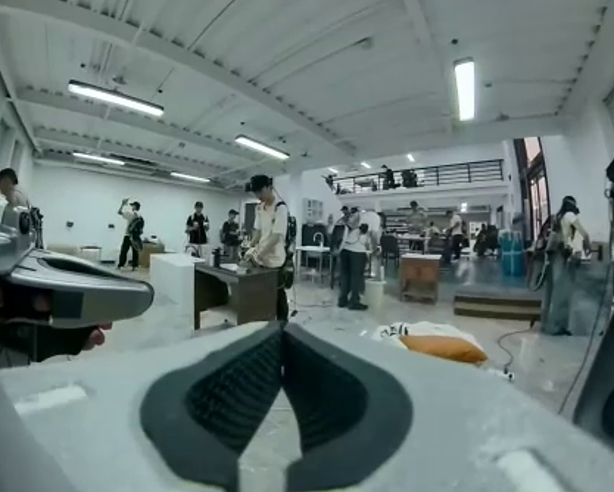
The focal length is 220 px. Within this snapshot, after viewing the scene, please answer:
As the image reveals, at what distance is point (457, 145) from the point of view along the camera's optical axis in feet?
11.01

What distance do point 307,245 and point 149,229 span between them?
4.16 meters

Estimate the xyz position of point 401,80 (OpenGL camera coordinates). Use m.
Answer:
(1.170, 1.890, -2.121)

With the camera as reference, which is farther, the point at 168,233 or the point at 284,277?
the point at 168,233

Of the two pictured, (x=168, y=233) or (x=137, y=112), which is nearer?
(x=137, y=112)

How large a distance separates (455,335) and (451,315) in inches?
55.41

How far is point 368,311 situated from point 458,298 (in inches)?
57.02

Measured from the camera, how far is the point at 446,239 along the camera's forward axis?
504.3 cm

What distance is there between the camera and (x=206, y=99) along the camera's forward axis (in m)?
2.49

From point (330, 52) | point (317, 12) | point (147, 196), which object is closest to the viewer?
point (317, 12)

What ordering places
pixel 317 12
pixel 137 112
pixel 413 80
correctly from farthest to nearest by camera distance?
pixel 137 112
pixel 413 80
pixel 317 12

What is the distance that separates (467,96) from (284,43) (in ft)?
6.48

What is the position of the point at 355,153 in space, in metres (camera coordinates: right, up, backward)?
(1.041, 1.880, -4.360)

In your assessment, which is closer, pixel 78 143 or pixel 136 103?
pixel 136 103

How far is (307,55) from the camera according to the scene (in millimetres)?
1779

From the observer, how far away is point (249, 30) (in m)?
1.39

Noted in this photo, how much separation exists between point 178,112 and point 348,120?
2733 mm

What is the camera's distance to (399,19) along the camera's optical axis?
49.93 inches

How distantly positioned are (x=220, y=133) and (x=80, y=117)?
2.62m

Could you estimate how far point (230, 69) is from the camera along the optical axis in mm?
1928

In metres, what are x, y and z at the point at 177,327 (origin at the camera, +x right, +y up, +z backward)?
(-1.451, -0.984, -2.284)

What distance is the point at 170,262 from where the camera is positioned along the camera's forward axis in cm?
320.9

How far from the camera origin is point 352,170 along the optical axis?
553.3 centimetres
